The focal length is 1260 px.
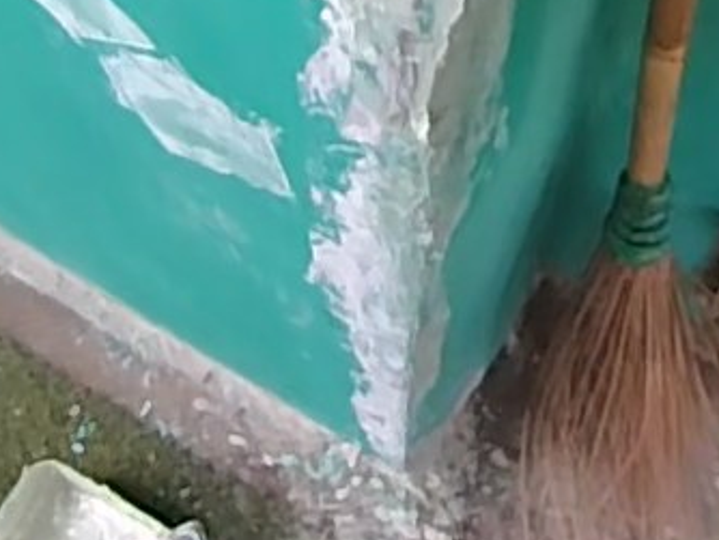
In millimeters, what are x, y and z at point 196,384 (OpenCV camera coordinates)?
(-187, 129, 1466)

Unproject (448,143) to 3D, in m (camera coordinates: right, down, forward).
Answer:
(0.044, -0.063, 0.620)

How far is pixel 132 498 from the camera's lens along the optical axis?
4.663 ft

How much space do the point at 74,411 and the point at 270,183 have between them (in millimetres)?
740

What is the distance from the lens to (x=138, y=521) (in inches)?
53.74

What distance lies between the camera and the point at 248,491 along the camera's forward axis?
143.2cm

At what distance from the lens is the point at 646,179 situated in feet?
3.120

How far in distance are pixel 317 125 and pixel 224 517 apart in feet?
2.787

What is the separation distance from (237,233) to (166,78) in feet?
0.816

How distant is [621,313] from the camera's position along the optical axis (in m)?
1.092

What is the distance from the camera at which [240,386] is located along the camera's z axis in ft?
4.783

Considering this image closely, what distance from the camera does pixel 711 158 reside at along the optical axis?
1.098 metres

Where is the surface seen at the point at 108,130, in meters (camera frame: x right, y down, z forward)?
(-0.183, -0.102, 0.907)

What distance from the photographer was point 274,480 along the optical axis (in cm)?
143.2

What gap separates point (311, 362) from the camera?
118.3cm
